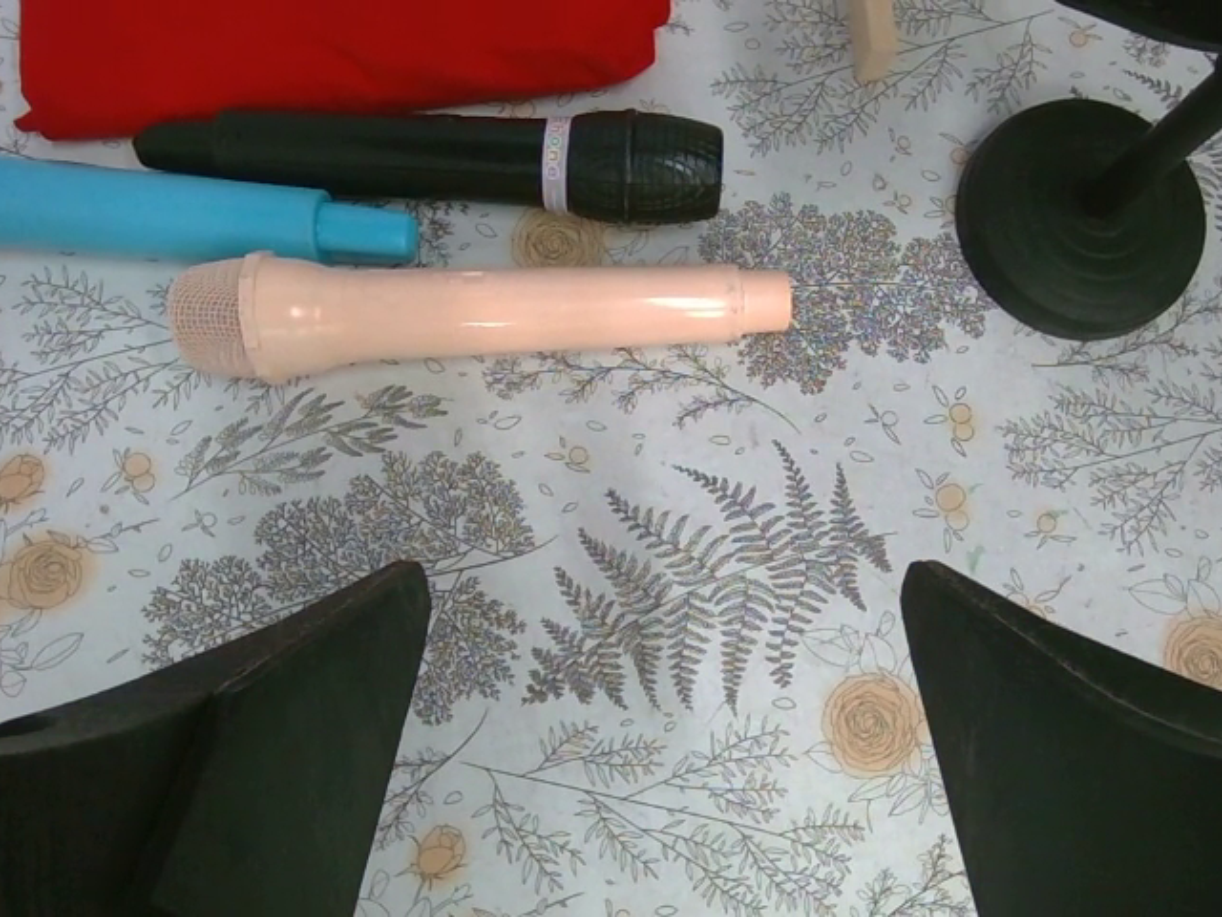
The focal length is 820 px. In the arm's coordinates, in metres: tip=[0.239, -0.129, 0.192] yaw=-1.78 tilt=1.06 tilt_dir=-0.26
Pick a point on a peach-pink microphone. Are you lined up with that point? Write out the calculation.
Peach-pink microphone: pixel (482, 316)
Spot straight below the gripper: (637, 596)
Error right in the image ≈ -0.061 m
Error up in the image ≈ 0.103 m
Image right, in the arm's axes = (cos(yaw), sin(yaw)) = (cos(-1.78), sin(-1.78)) = (-0.208, -0.978)
Image up, in the arm's axes = (-sin(yaw), cos(yaw)) = (0.978, -0.208)
Move = error right × image right + error up × image up = -0.061 × (-0.208, -0.978) + 0.103 × (0.978, -0.208) = (0.113, 0.038) m
Target = tip + move = (0.239, -0.129) + (0.113, 0.038) = (0.352, -0.091) m
Distance to move = √(0.113² + 0.038²) = 0.119 m
Lined up (within 0.02 m)? 0.119 ≥ 0.02, so no
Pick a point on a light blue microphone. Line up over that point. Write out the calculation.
Light blue microphone: pixel (117, 209)
Spot straight below the gripper: (637, 596)
Error right in the image ≈ -0.200 m
Error up in the image ≈ 0.143 m
Image right, in the arm's axes = (cos(yaw), sin(yaw)) = (cos(-1.78), sin(-1.78)) = (-0.208, -0.978)
Image up, in the arm's axes = (-sin(yaw), cos(yaw)) = (0.978, -0.208)
Move = error right × image right + error up × image up = -0.200 × (-0.208, -0.978) + 0.143 × (0.978, -0.208) = (0.181, 0.166) m
Target = tip + move = (0.239, -0.129) + (0.181, 0.166) = (0.420, 0.037) m
Distance to move = √(0.181² + 0.166²) = 0.246 m
Lined up before the move (within 0.02 m)? 0.246 ≥ 0.02, so no
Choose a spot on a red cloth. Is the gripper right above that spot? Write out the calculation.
Red cloth: pixel (346, 54)
Spot straight below the gripper: (637, 596)
Error right in the image ≈ -0.121 m
Error up in the image ≈ 0.215 m
Image right, in the arm's axes = (cos(yaw), sin(yaw)) = (cos(-1.78), sin(-1.78)) = (-0.208, -0.978)
Image up, in the arm's axes = (-sin(yaw), cos(yaw)) = (0.978, -0.208)
Move = error right × image right + error up × image up = -0.121 × (-0.208, -0.978) + 0.215 × (0.978, -0.208) = (0.235, 0.074) m
Target = tip + move = (0.239, -0.129) + (0.235, 0.074) = (0.474, -0.055) m
Distance to move = √(0.235² + 0.074²) = 0.246 m
Lined up (within 0.02 m)? 0.246 ≥ 0.02, so no
